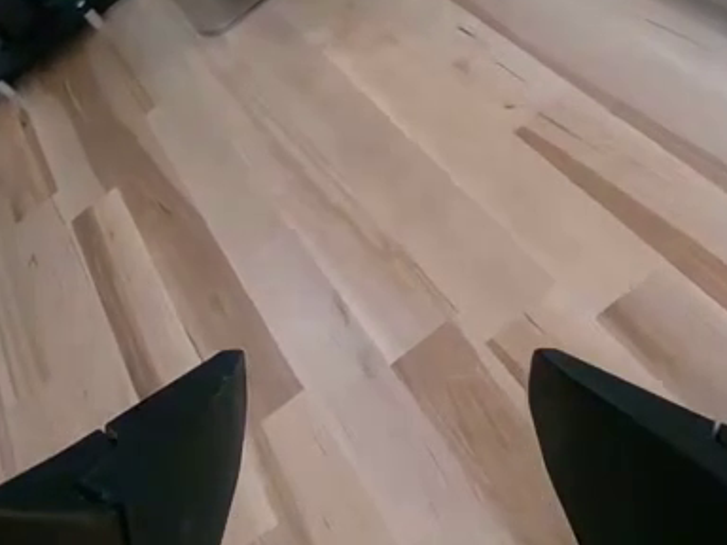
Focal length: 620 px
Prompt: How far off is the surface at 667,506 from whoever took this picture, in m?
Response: 0.071 metres

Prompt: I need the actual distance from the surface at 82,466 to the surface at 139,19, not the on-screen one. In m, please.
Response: 0.577 metres

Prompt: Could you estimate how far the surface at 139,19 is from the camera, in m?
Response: 0.552 metres

